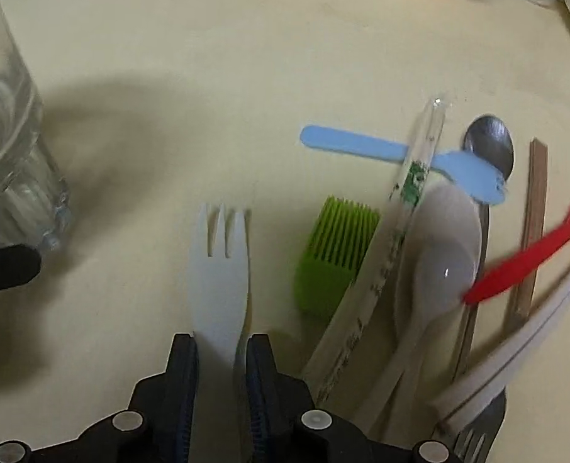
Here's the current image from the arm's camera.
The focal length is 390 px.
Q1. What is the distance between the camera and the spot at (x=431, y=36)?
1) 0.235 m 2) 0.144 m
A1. 1

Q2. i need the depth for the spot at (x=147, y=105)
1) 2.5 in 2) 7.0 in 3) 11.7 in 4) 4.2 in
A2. 2

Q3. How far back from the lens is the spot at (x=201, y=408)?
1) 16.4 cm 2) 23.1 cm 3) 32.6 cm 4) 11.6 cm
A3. 4

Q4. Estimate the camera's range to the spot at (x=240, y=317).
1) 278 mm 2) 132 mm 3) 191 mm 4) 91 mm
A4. 2

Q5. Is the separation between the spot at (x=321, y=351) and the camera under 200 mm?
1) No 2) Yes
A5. 2

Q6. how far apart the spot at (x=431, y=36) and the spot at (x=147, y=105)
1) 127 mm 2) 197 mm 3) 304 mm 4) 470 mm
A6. 2

